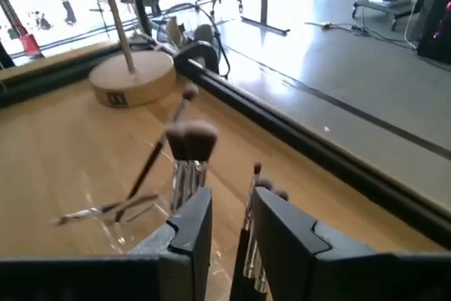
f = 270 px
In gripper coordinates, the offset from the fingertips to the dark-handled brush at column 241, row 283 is 0.6cm to the right, 6.0cm down and 1.5cm forward.
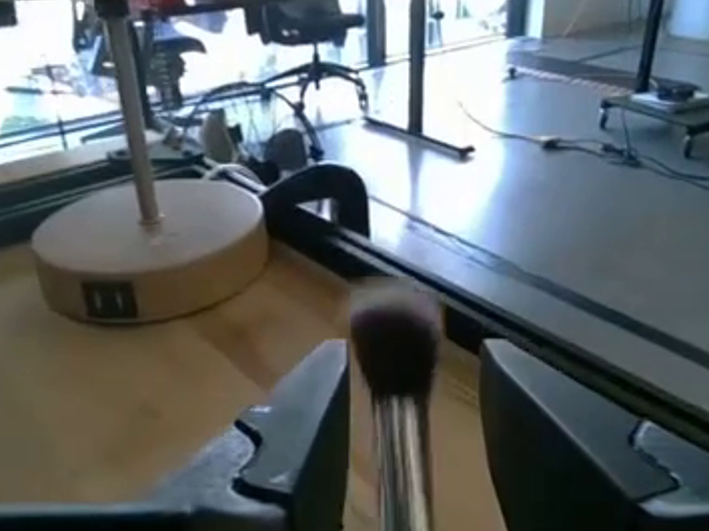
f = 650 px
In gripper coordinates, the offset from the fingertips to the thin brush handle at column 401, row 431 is 0.3cm to the left, 2.6cm down and 1.8cm forward.
